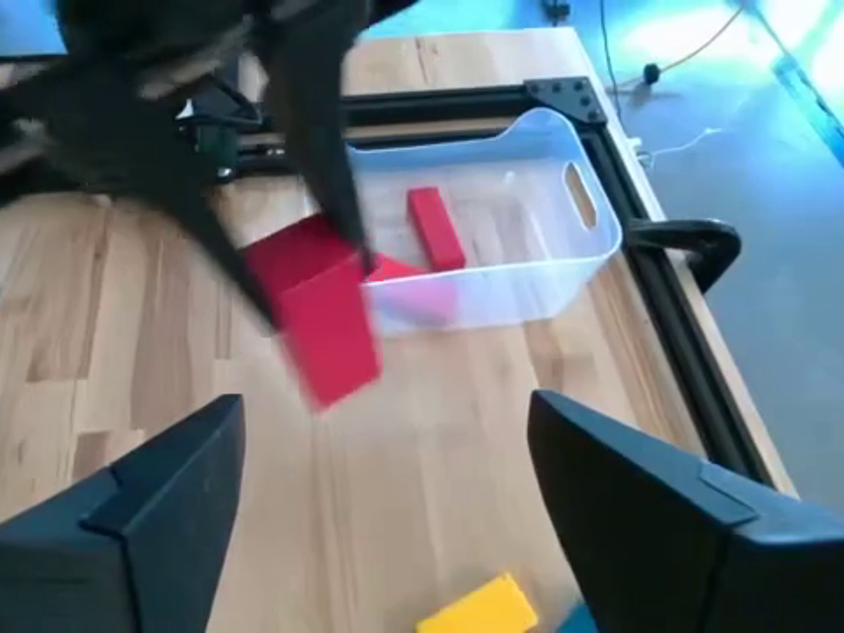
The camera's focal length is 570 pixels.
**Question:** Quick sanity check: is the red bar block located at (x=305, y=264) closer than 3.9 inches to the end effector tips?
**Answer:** Yes.

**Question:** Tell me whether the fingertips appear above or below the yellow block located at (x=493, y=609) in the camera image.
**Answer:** Above.

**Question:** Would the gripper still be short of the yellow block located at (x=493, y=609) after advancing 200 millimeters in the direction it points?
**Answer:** No.

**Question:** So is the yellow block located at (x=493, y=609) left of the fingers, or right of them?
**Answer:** right

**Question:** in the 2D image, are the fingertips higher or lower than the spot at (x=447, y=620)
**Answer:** Higher.

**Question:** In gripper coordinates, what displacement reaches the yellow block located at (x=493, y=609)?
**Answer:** Right 2.9 inches, down 8.0 inches, forward 5.4 inches.

